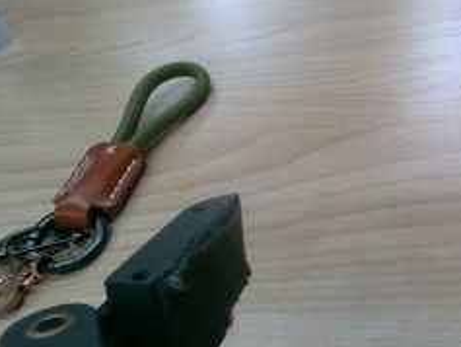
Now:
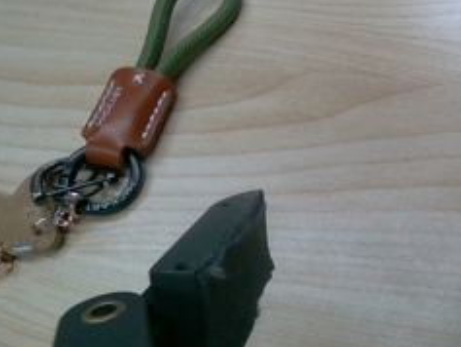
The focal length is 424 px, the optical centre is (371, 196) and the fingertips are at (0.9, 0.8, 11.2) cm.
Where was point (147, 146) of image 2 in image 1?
[114, 206]
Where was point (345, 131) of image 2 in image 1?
[300, 173]
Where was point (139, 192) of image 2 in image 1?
[103, 248]
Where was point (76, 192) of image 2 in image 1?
[40, 252]
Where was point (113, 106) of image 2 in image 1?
[85, 174]
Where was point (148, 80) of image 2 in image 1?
[120, 151]
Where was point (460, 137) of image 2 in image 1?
[408, 165]
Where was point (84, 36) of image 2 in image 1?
[70, 130]
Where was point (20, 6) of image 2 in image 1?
[17, 116]
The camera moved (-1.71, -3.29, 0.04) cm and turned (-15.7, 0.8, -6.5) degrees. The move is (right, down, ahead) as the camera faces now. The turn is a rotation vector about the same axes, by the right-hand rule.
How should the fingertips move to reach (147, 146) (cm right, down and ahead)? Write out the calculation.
Match in image 1: (114, 206)
Lens distortion: small
Corrected for the turn = (114, 206) rotated by (15.7, -0.8, 6.5) degrees = (102, 56)
Shift in y = 56 - 146 = -90 px
Pixels from centre = 56 - 196 = -140 px
Depth = (focal length * move down - pixels from centre * move ahead) / shift = (424 * (-3.29) - (-140) * 0.04) / (-90) = (-1394.96 - (-5.6)) / (-90) = -1389.36 / (-90) = 15.4 cm
Right of the camera = (x - centre x) * depth / focal length = (147 - 371) * 15.4 / 424 = -8.1 cm
Down from the camera = (y - centre y) * depth / focal length = (146 - 196) * 15.4 / 424 = -1.8 cm
Offset = (right, down, depth) - fingertips = (-8.1, -1.8, 15.4) - (0.9, 0.8, 11.2) = (-9.0, -2.6, 4.2) cm
Between the fingers? no
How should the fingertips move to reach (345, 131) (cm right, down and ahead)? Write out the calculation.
Match in image 1: (300, 173)
Lens distortion: small
Corrected for the turn = (300, 173) rotated by (15.7, -0.8, 6.5) degrees = (300, 43)
Shift in y = 43 - 131 = -88 px
Pixels from centre = 43 - 196 = -153 px
Depth = (focal length * move down - pixels from centre * move ahead) / shift = (424 * (-3.29) - (-153) * 0.04) / (-88) = (-1394.96 - (-6.12)) / (-88) = -1388.84 / (-88) = 15.8 cm
Right of the camera = (x - centre x) * depth / focal length = (345 - 371) * 15.8 / 424 = -1.0 cm
Down from the camera = (y - centre y) * depth / focal length = (131 - 196) * 15.8 / 424 = -2.4 cm
Offset = (right, down, depth) - fingertips = (-1.0, -2.4, 15.8) - (0.9, 0.8, 11.2) = (-1.9, -3.2, 4.6) cm
Between the fingers? no
